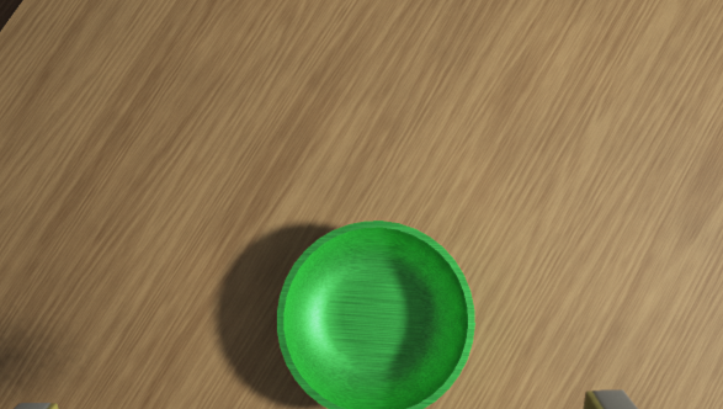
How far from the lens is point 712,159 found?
0.259 m

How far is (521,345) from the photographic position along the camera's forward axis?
0.808ft

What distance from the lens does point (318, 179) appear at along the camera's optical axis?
0.260m

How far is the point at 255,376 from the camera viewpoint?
9.67 inches

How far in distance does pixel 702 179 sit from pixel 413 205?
5.62 inches

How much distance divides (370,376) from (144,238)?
12.5 cm

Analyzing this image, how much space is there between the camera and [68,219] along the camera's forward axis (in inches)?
10.17

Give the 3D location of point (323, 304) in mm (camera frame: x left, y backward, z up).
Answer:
(18, -245, -47)

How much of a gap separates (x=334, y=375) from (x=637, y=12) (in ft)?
0.767

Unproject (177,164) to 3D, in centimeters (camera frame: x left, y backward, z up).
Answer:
(8.9, -26.2, 1.9)

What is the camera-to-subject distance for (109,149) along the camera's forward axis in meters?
0.264

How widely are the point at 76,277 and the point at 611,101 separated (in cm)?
27.3

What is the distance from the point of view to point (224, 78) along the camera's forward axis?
269mm

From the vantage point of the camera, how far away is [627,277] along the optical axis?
250 millimetres

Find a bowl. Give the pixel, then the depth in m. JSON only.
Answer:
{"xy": [376, 320], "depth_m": 0.245}
